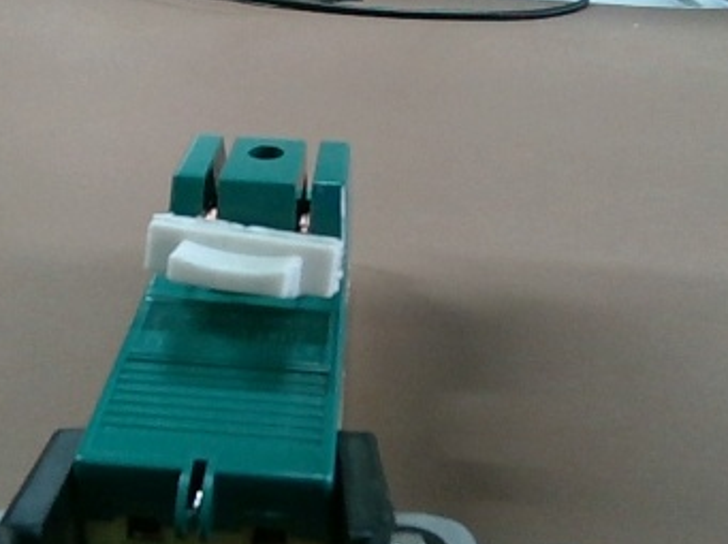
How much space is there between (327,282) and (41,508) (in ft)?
0.206

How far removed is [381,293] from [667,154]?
0.558 feet

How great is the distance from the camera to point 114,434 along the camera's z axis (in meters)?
0.138

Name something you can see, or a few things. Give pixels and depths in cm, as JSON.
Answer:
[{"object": "switch", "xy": [218, 376], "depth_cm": 15.1}]

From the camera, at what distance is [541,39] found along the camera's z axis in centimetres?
49.7

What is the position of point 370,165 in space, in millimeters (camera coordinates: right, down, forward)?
(2, -41, 316)

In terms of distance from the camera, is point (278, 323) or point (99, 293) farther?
point (99, 293)

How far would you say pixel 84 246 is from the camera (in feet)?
0.806

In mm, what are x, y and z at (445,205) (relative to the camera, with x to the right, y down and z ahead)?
(27, -23, 289)

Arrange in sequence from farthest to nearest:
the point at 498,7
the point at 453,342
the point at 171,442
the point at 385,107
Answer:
the point at 498,7
the point at 385,107
the point at 453,342
the point at 171,442

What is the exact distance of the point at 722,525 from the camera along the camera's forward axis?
17.4 centimetres

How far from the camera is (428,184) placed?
0.304 metres

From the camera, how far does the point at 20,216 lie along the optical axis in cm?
25.8

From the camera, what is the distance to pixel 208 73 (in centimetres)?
39.9

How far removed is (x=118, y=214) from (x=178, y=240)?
11.8 centimetres

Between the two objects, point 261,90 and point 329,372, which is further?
point 261,90

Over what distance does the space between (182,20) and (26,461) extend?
36.7cm

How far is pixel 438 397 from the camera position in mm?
200
